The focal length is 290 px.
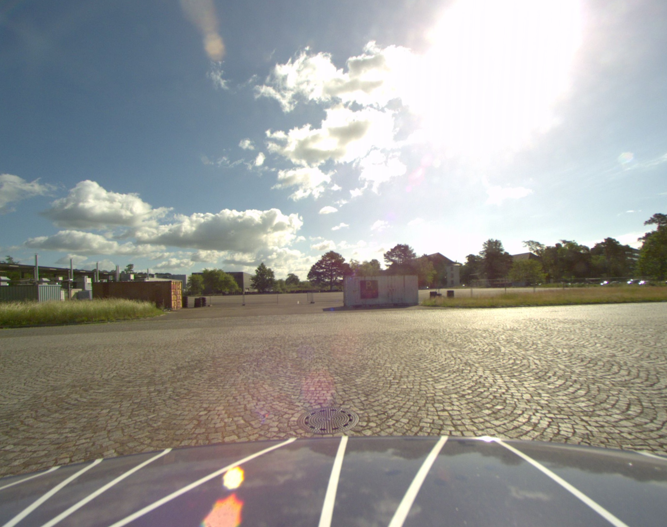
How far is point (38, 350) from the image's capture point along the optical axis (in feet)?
30.6

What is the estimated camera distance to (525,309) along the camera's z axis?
19.6 m

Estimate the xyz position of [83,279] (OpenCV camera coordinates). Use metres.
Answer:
(-55.60, 3.78, 68.11)

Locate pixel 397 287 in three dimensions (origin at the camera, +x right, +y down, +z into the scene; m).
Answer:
(5.45, 2.05, 24.38)

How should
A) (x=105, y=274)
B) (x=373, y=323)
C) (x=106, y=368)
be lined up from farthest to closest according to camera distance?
(x=105, y=274) → (x=373, y=323) → (x=106, y=368)

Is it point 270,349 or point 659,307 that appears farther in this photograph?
point 659,307

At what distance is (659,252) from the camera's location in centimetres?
5322

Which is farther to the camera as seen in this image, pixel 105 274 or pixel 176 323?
pixel 105 274

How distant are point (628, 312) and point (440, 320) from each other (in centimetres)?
1143

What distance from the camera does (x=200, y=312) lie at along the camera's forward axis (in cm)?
2369

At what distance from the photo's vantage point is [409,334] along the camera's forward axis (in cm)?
996

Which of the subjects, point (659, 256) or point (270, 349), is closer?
point (270, 349)

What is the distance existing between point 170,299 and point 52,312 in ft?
25.8

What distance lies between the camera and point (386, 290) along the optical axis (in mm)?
24243

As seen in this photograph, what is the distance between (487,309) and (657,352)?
47.3ft

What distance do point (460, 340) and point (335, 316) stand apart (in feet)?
31.2

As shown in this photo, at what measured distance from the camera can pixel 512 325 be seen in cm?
1150

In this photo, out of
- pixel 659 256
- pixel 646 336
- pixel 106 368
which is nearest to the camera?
pixel 106 368

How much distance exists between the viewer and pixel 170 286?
25696 mm

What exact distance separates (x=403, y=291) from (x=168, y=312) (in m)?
19.3

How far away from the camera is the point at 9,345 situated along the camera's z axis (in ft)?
34.6

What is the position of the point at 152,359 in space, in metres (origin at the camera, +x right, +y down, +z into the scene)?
(-4.58, 2.45, 7.51)

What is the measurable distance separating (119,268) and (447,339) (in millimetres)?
92204
